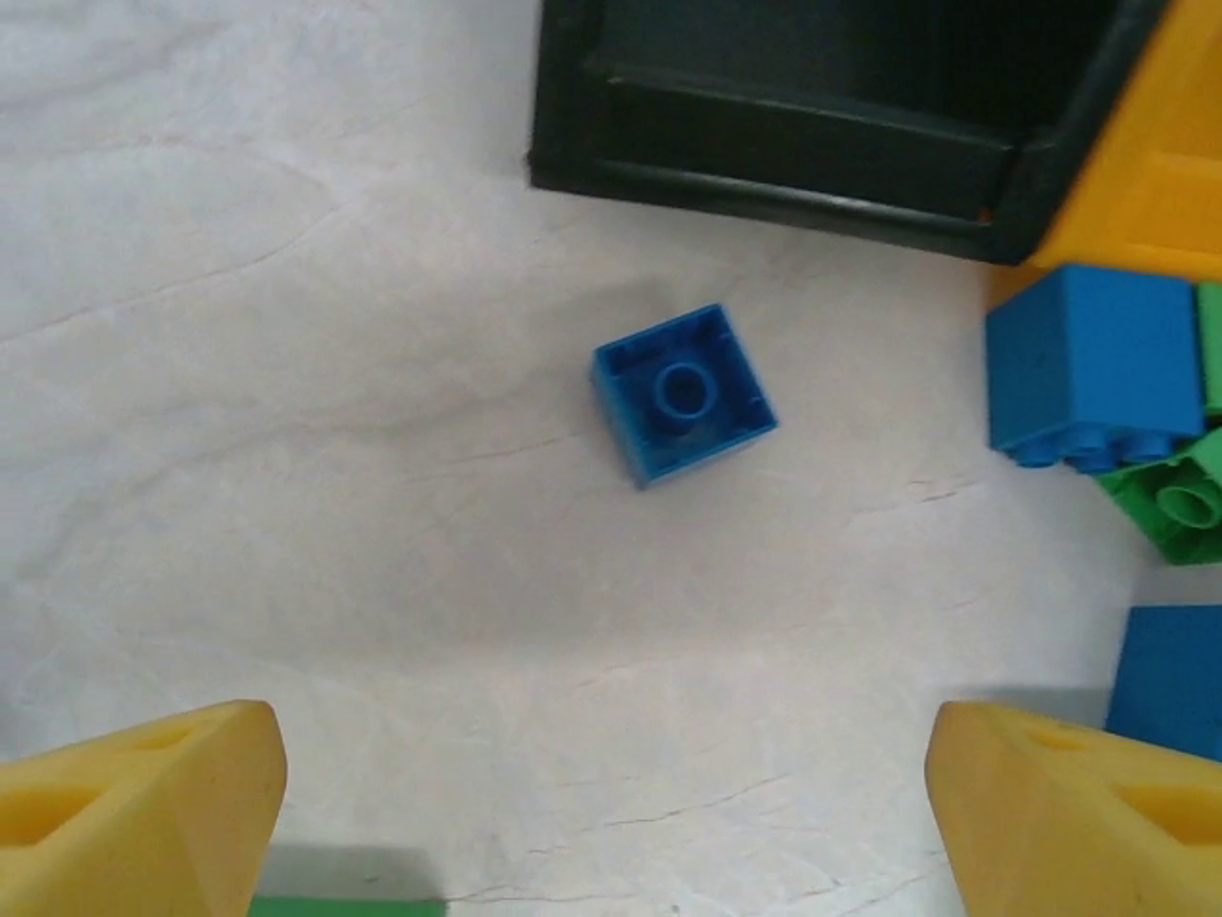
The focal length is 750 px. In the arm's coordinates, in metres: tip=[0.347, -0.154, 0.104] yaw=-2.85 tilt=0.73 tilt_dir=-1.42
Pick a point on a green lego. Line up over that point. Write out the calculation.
Green lego: pixel (1173, 497)
Spot straight below the gripper: (559, 708)
Offset right in the picture ≈ 0.150 m
Offset up in the picture ≈ 0.048 m
Picture right, in the arm's axes = (cos(yaw), sin(yaw)) = (cos(-2.85), sin(-2.85)) = (-0.958, -0.287)
Picture up, in the arm's axes = (-sin(yaw), cos(yaw)) = (0.287, -0.958)
Move = offset right * picture right + offset up * picture up = 0.150 * (-0.958, -0.287) + 0.048 * (0.287, -0.958) = (-0.130, -0.089) m
Goal = tip + move = (0.347, -0.154) + (-0.130, -0.089) = (0.217, -0.243) m
Length of the move = sqrt((-0.130)^2 + (-0.089)^2) = 0.158 m
Lined up to begin with (within 0.02 m)? 0.158 >= 0.02, so no
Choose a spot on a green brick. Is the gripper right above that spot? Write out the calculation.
Green brick: pixel (1211, 291)
Spot straight below the gripper: (559, 708)
Offset right in the picture ≈ 0.151 m
Offset up in the picture ≈ 0.093 m
Picture right, in the arm's axes = (cos(yaw), sin(yaw)) = (cos(-2.85), sin(-2.85)) = (-0.958, -0.287)
Picture up, in the arm's axes = (-sin(yaw), cos(yaw)) = (0.287, -0.958)
Move = offset right * picture right + offset up * picture up = 0.151 * (-0.958, -0.287) + 0.093 * (0.287, -0.958) = (-0.118, -0.132) m
Goal = tip + move = (0.347, -0.154) + (-0.118, -0.132) = (0.229, -0.286) m
Length of the move = sqrt((-0.118)^2 + (-0.132)^2) = 0.177 m
Lined up (within 0.02 m)? 0.177 >= 0.02, so no
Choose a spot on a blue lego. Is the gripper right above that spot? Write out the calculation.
Blue lego: pixel (1093, 358)
Spot straight below the gripper: (559, 708)
Offset right in the picture ≈ 0.119 m
Offset up in the picture ≈ 0.075 m
Picture right, in the arm's axes = (cos(yaw), sin(yaw)) = (cos(-2.85), sin(-2.85)) = (-0.958, -0.287)
Picture up, in the arm's axes = (-sin(yaw), cos(yaw)) = (0.287, -0.958)
Move = offset right * picture right + offset up * picture up = 0.119 * (-0.958, -0.287) + 0.075 * (0.287, -0.958) = (-0.092, -0.106) m
Goal = tip + move = (0.347, -0.154) + (-0.092, -0.106) = (0.255, -0.260) m
Length of the move = sqrt((-0.092)^2 + (-0.106)^2) = 0.140 m
Lined up (within 0.02 m)? 0.140 >= 0.02, so no
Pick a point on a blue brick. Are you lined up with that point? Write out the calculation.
Blue brick: pixel (1169, 677)
Spot straight below the gripper: (559, 708)
Offset right in the picture ≈ 0.140 m
Offset up in the picture ≈ 0.005 m
Picture right, in the arm's axes = (cos(yaw), sin(yaw)) = (cos(-2.85), sin(-2.85)) = (-0.958, -0.287)
Picture up, in the arm's axes = (-sin(yaw), cos(yaw)) = (0.287, -0.958)
Move = offset right * picture right + offset up * picture up = 0.140 * (-0.958, -0.287) + 0.005 * (0.287, -0.958) = (-0.133, -0.045) m
Goal = tip + move = (0.347, -0.154) + (-0.133, -0.045) = (0.214, -0.199) m
Length of the move = sqrt((-0.133)^2 + (-0.045)^2) = 0.140 m
Lined up (within 0.02 m)? 0.140 >= 0.02, so no
